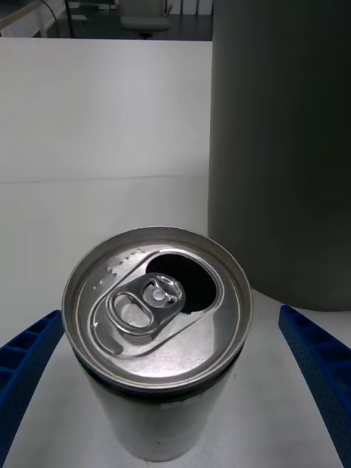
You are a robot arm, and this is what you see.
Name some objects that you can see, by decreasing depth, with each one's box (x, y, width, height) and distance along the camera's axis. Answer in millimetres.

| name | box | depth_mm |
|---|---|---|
| gray office chair | [119, 0, 54, 39] | 2086 |
| dark gray cylinder | [208, 0, 143, 311] | 140 |
| silver soda can | [63, 227, 189, 234] | 79 |

